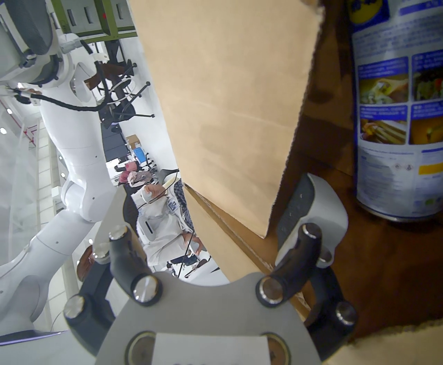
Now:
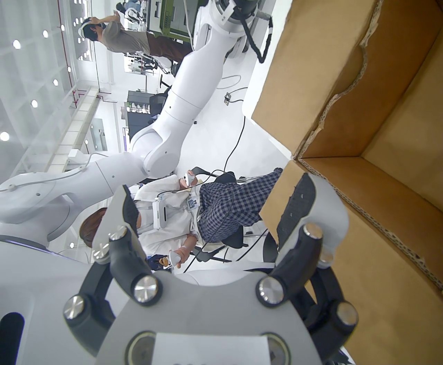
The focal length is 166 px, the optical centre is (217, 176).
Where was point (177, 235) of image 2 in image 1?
[171, 239]
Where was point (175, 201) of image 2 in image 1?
[155, 210]
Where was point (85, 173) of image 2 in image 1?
[31, 252]
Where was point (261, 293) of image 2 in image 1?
on the gripper
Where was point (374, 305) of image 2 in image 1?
hidden
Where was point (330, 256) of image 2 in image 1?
on the gripper
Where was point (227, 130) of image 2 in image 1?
hidden
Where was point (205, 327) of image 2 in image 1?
on the gripper
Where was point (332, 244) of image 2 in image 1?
on the gripper
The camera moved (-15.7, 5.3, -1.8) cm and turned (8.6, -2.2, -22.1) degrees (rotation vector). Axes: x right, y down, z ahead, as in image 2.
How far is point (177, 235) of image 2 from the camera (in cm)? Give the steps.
In image 1: (171, 239)
Lens distortion: small
With the camera's turn undone = (171, 239) rotated by (-8.6, 2.2, 22.1) degrees = (149, 245)
Parallax in x = 149 - 177 = -28 px
Pixels from centre = 149 - 217 = -68 px
Depth = (focal length * move right - pixels from centre * move ahead) / parallax = (166 * (-15.7) - (-68) * (-1.8)) / (-28) = (-2606.2 - 122.4) / (-28) = -2728.6 / (-28) = 97.5 cm
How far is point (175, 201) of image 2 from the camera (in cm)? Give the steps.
In image 1: (155, 210)
Lens distortion: small
With the camera's turn undone = (155, 210) rotated by (-8.6, 2.2, 22.1) degrees = (147, 210)
Parallax in x = 147 - 175 = -28 px
Pixels from centre = 147 - 217 = -70 px
Depth = (focal length * move right - pixels from centre * move ahead) / parallax = (166 * (-15.7) - (-70) * (-1.8)) / (-28) = (-2606.2 - 126) / (-28) = -2732.2 / (-28) = 97.6 cm
